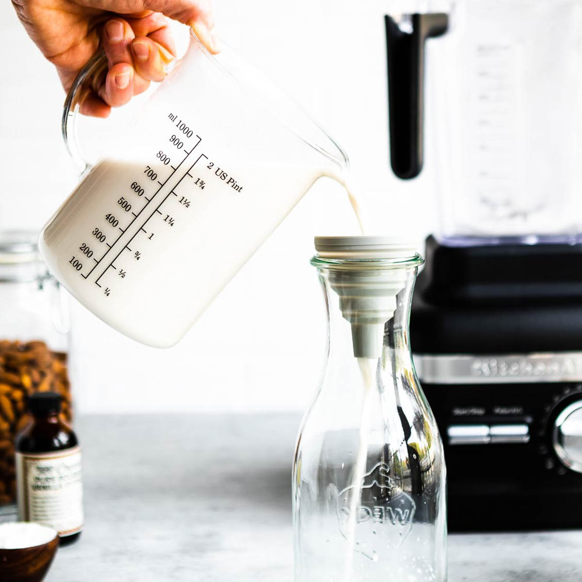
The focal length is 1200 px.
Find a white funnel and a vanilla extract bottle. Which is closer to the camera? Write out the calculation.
White funnel: at (366, 284), depth ≈ 76.9 cm
Vanilla extract bottle: at (49, 469), depth ≈ 96.1 cm
Comparison: 76.9 < 96.1
Answer: white funnel
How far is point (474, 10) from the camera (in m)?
1.084
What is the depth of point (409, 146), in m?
1.016
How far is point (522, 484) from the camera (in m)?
0.972
